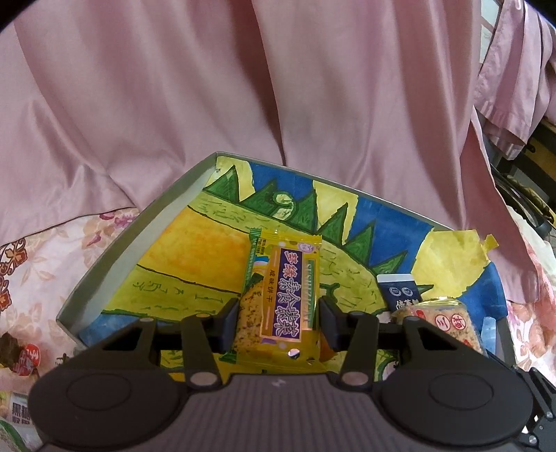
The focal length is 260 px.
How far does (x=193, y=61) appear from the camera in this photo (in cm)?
22.9

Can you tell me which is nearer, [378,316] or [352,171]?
[378,316]

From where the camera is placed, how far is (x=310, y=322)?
133mm

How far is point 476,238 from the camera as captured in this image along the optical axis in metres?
0.246

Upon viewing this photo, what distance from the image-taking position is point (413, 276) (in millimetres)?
245

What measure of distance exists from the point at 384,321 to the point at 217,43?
1.113 ft

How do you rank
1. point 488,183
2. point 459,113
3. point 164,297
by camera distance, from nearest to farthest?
1. point 164,297
2. point 459,113
3. point 488,183

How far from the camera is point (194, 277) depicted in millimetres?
204

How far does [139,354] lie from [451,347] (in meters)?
0.100

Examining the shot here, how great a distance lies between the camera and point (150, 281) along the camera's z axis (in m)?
0.192

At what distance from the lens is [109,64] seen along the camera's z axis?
18.0cm

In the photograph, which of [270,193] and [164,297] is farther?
[270,193]

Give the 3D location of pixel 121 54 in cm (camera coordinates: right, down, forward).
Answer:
(-16.9, -19.9, 18.0)

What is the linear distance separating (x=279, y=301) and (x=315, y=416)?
9.3 cm

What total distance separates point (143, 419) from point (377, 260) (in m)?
0.251

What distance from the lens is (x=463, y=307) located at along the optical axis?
0.183 metres

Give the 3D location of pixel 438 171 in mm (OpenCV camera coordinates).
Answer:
(208, -91, 283)
